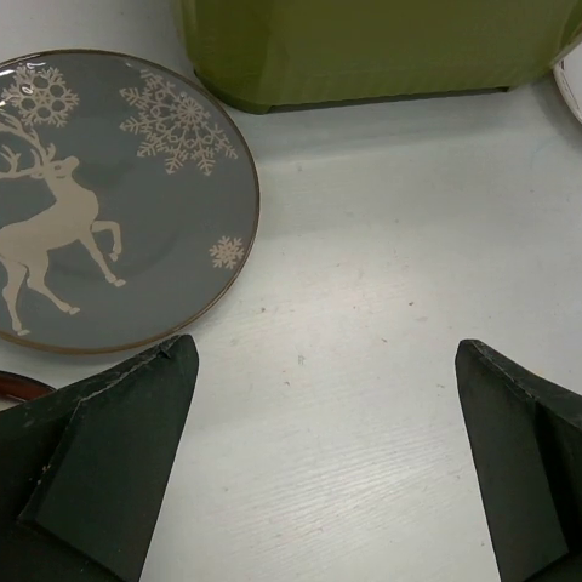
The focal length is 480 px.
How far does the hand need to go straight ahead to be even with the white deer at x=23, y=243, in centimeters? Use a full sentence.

The axial distance from the jaws to the white deer at x=23, y=243 is 13.6 centimetres.

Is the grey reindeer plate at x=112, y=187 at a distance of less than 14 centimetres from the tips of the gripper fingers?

No.

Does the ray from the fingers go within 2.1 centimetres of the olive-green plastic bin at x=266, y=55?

No.

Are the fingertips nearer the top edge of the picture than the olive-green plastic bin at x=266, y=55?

No.

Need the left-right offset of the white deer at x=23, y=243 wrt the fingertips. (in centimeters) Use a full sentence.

For the fingers to line up with the white deer at x=23, y=243, the hand should shift 20.1 centimetres left.

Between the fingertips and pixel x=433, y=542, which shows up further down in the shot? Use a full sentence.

Pixel x=433, y=542 is further down in the shot.

